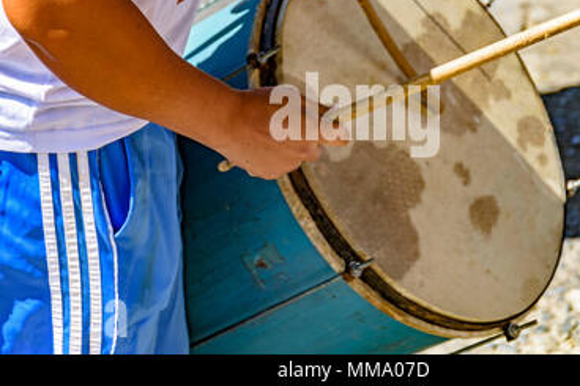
Depth-wise, the drum shell at (262, 246) or the wooden drumstick at (465, 63): which comes first? Answer in a sentence. -> It's the wooden drumstick.
